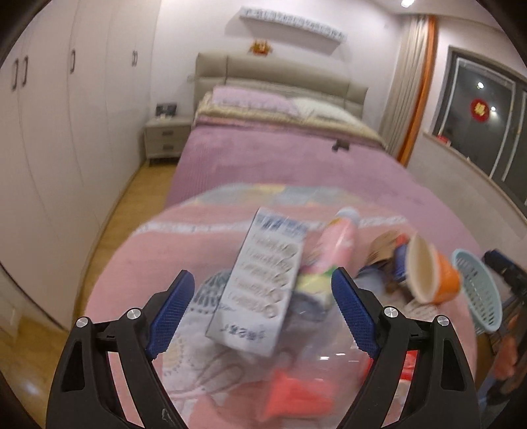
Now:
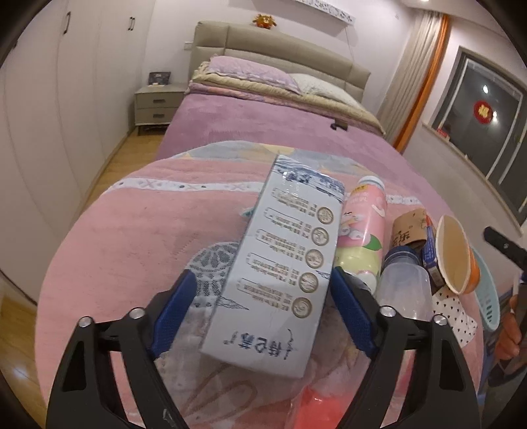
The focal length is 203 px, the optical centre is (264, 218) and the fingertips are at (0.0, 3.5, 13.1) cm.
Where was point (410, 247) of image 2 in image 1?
[378, 265]
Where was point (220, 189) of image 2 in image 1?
[221, 230]
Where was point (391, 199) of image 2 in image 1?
[372, 222]
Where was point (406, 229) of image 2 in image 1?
[377, 249]
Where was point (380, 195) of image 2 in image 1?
[351, 226]
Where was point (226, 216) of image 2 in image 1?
[226, 250]
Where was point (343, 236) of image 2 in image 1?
[309, 265]
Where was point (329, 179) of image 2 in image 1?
[296, 223]
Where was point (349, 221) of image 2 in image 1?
[318, 252]
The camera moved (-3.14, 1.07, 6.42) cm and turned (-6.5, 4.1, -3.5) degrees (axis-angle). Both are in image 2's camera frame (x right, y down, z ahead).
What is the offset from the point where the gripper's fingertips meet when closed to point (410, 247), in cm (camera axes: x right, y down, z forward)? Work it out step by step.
Match in image 1: (378, 265)
Lens distortion: too large to triangulate
Estimated depth ≈ 16.8 cm
Right of the camera ≈ 15.1 cm
Down from the camera ≈ 2.9 cm
From the fingertips = (right, down, depth) - fingertips = (15.1, 2.9, 16.8) - (0.0, 3.5, 13.1) = (15.1, -0.6, 3.7) cm
Between the fingers? no
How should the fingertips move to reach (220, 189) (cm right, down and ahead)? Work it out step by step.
Match in image 1: (221, 230)
Lens distortion: small
With the camera's turn undone = (221, 230) rotated by (6.5, -4.1, 3.5) degrees = (206, 204)
Parallax in y = 204 - 189 = 15 px
Pixels from centre = 204 - 218 = -14 px
Depth = (focal length × move down - pixels from centre × move ahead) / parallax = (203 × 1.07 - (-14) × 6.42) / 15 = (217.21 - (-89.88)) / 15 = 307.09 / 15 = 20.5 cm
Right of the camera = (x - centre x) × depth / focal length = (220 - 264) × 20.5 / 203 = -4.4 cm
Down from the camera = (y - centre y) × depth / focal length = (189 - 218) × 20.5 / 203 = -2.9 cm
From the fingertips = (right, down, depth) - fingertips = (-4.4, -2.9, 20.5) - (0.0, 3.5, 13.1) = (-4.4, -6.4, 7.4) cm
Between the fingers? no
